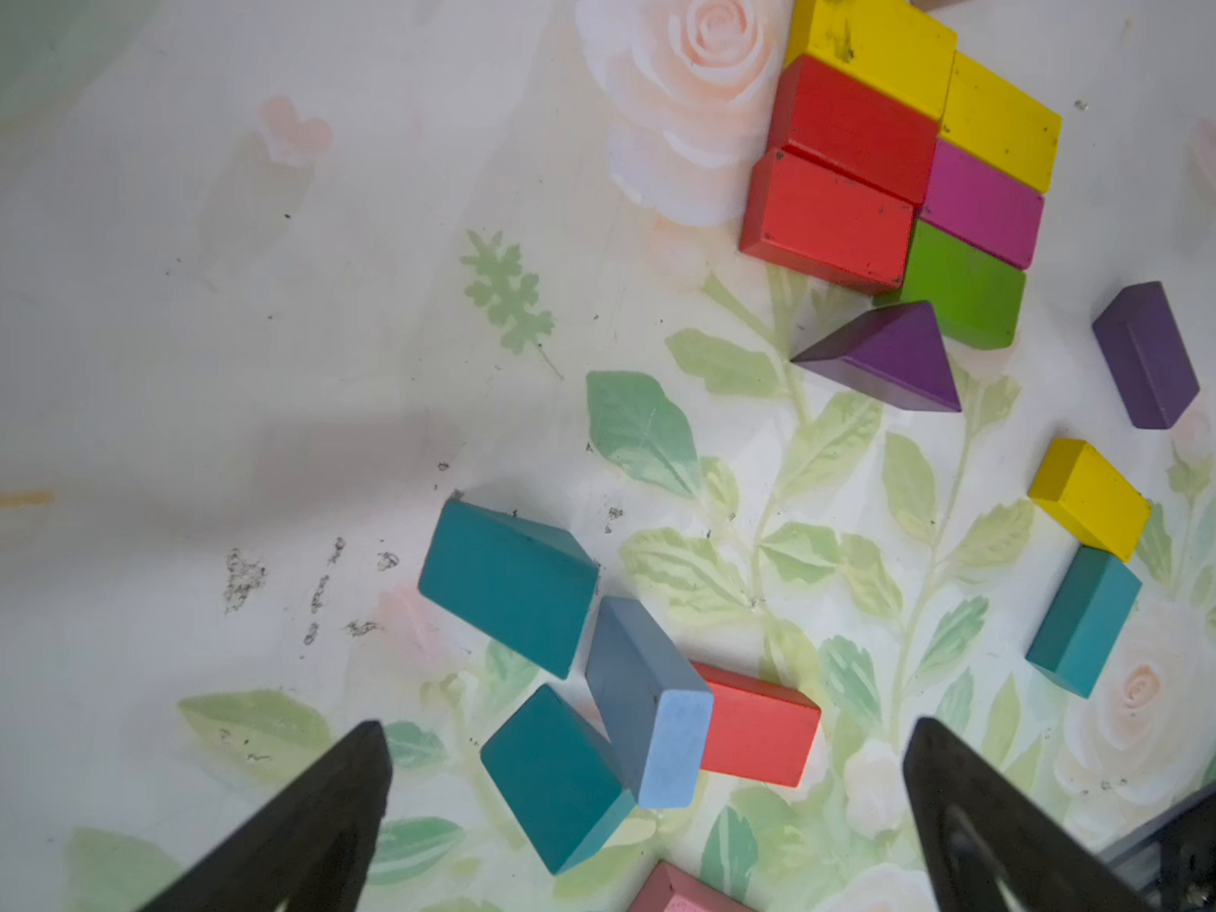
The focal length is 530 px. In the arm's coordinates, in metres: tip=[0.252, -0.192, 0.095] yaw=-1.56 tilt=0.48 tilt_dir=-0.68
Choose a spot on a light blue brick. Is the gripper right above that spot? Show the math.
Light blue brick: at (651, 693)
Where the gripper would land: (574, 587)
Offset right in the image: about 0.011 m
Offset up in the image: about -0.010 m
Image right, in the arm's axes = (cos(yaw), sin(yaw)) = (cos(-1.56), sin(-1.56)) = (0.011, -1.000)
Image up, in the arm's axes = (-sin(yaw), cos(yaw)) = (1.000, 0.011)
Move = offset right * image right + offset up * image up = 0.011 * (0.011, -1.000) + (-0.010) * (1.000, 0.011) = (-0.010, -0.011) m
Goal = tip + move = (0.252, -0.192) + (-0.010, -0.011) = (0.242, -0.203) m
Length of the move = sqrt((-0.010)^2 + (-0.011)^2) = 0.015 m
Lined up (within 0.02 m)? 0.015 < 0.02, so yes
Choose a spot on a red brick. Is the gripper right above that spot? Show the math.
Red brick: at (850, 128)
Where the gripper would land: (574, 587)
Offset right in the image: about 0.099 m
Offset up in the image: about 0.146 m
Image right, in the arm's axes = (cos(yaw), sin(yaw)) = (cos(-1.56), sin(-1.56)) = (0.011, -1.000)
Image up, in the arm's axes = (-sin(yaw), cos(yaw)) = (1.000, 0.011)
Move = offset right * image right + offset up * image up = 0.099 * (0.011, -1.000) + 0.146 * (1.000, 0.011) = (0.147, -0.097) m
Goal = tip + move = (0.252, -0.192) + (0.147, -0.097) = (0.399, -0.289) m
Length of the move = sqrt(0.147^2 + (-0.097)^2) = 0.176 m
Lined up (within 0.02 m)? 0.176 >= 0.02, so no
